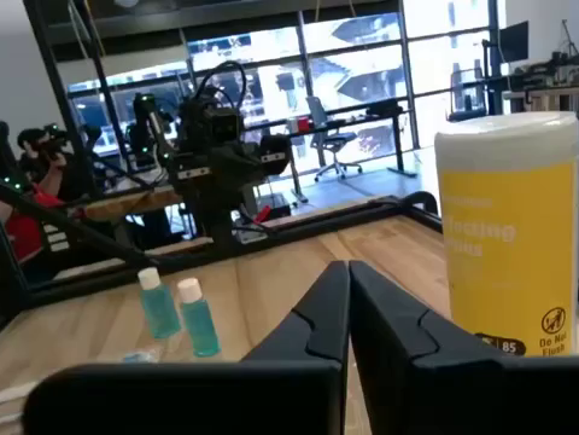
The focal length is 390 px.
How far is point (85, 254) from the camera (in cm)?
162.8
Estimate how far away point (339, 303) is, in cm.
7.8
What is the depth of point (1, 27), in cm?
305.6
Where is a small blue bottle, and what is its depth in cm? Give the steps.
Pixel: (162, 315)
Endpoints: (147, 268), (168, 336)
Apparent size = √((168 − 147)² + (336 − 268)²) = 71 px
Actual size ≈ 9.4 cm
Depth = focal length × actual size / apparent size = 390 × 9.4 / 71 = 51.6 cm
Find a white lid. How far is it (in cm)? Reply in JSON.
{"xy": [191, 295], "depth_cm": 42.5}
